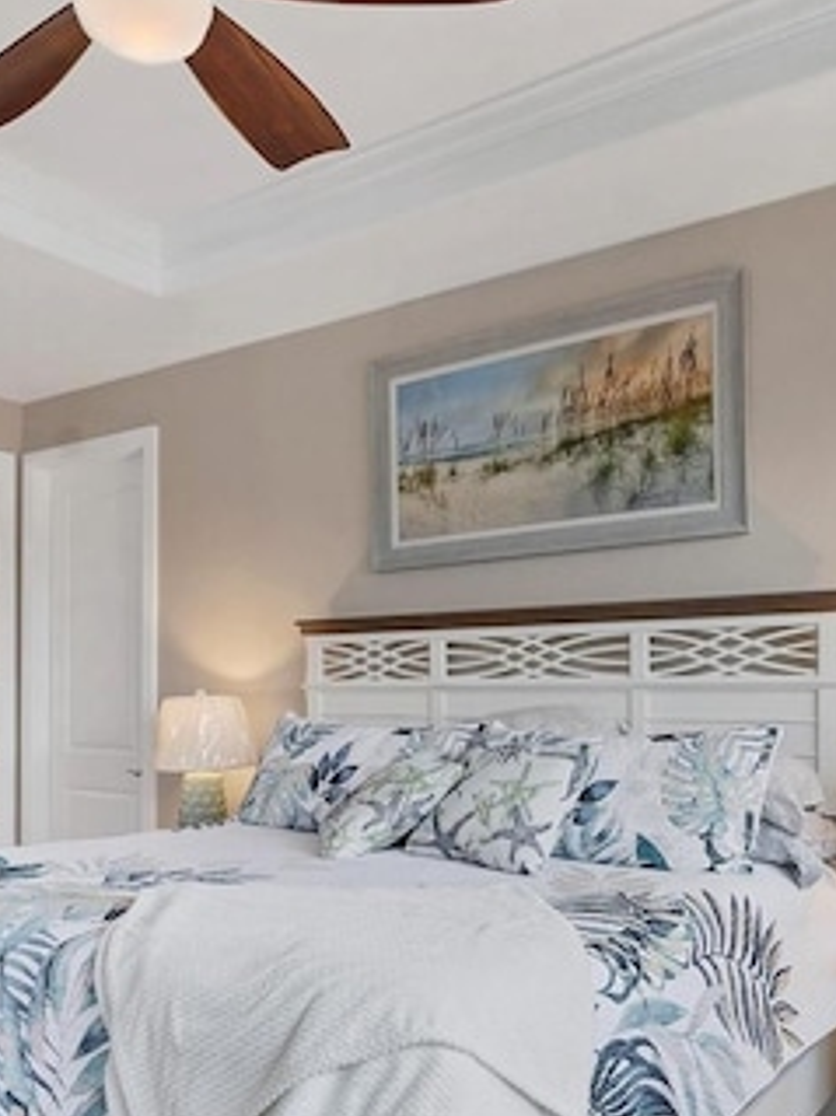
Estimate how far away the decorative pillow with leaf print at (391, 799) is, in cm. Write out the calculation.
Edge pixels: (332, 857), (437, 753)
Real size ≈ 39.4 cm
Size in pixels = √((437 − 332)² + (857 − 753)²) = 148 px
Focal length ≈ 1050 px
Distance from the camera = focal length × real size / size in pixels = 1050 × 39.4 / 148 = 279.5 cm
